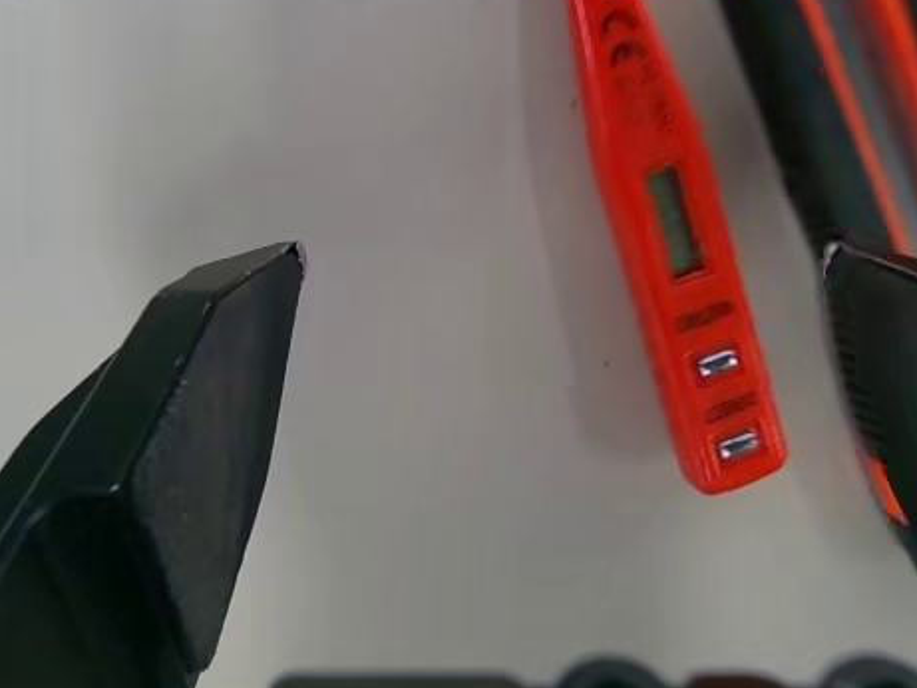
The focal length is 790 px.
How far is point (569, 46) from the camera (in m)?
0.124
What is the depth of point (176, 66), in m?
0.116
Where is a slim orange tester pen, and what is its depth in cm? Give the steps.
Location: (659, 177)
Opposite edges: (587, 132), (686, 103)
Size in pixels = sqrt((686 - 587)**2 + (132 - 103)**2) = 103 px
True size ~ 1.6 cm
Depth = focal length * true size / size in pixels = 790 * 1.6 / 103 = 12.3 cm
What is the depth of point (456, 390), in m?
0.126
